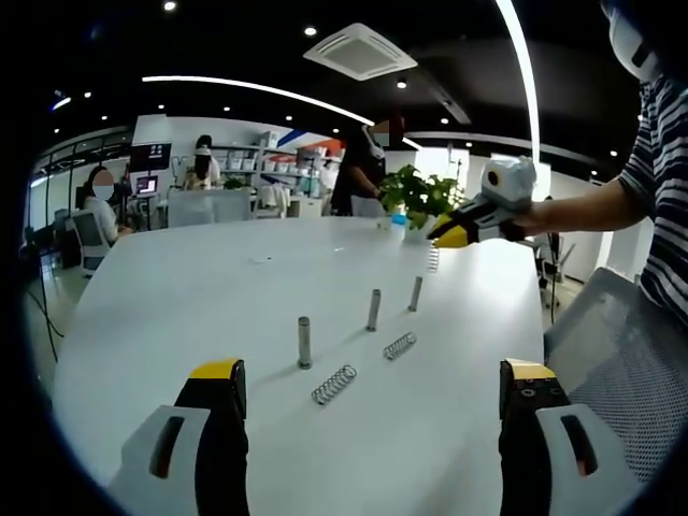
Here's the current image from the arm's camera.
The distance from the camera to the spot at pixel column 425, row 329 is 31.9 cm.
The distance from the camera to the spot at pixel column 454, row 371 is 23.3 cm.
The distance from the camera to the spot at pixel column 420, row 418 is 16.8 cm.
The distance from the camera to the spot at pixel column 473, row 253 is 93.8 cm.
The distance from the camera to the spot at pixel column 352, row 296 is 39.8 cm.
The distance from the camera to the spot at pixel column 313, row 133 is 446.6 cm.
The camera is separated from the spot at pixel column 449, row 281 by 53.8 cm.
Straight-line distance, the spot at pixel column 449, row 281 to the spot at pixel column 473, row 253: 49.5 cm.
